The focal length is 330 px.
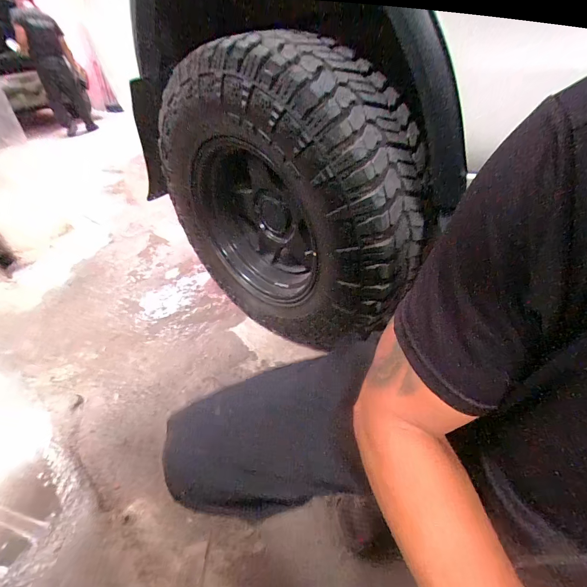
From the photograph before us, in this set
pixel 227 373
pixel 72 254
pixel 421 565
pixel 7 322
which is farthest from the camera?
pixel 72 254

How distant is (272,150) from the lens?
643 millimetres

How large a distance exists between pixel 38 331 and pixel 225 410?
3.792ft

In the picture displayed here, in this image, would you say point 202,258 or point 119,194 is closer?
point 202,258

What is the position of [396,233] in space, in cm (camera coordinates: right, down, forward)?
(19.7, -11.5, 63.3)

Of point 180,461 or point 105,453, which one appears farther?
point 105,453

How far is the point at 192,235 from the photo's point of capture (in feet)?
3.441

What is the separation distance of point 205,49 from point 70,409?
957 millimetres

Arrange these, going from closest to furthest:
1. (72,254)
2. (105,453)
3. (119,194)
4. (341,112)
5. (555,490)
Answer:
(555,490)
(341,112)
(105,453)
(72,254)
(119,194)

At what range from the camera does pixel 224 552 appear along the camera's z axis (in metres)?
0.631

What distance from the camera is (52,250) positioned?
1732 millimetres

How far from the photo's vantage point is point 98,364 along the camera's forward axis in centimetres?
105.0

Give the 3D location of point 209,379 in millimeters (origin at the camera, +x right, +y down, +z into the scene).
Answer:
(-245, 251, 959)

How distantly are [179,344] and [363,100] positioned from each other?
85.6 cm

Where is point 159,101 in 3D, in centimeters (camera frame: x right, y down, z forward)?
(-32.8, -47.1, 81.0)

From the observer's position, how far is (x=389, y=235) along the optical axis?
0.632 metres

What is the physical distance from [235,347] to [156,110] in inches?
27.16

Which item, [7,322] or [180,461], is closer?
[180,461]

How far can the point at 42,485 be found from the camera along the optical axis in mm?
765

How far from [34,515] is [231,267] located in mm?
750

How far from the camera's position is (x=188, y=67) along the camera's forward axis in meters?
0.687

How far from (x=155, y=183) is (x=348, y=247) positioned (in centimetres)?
76.7

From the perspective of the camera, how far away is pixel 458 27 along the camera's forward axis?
380 mm
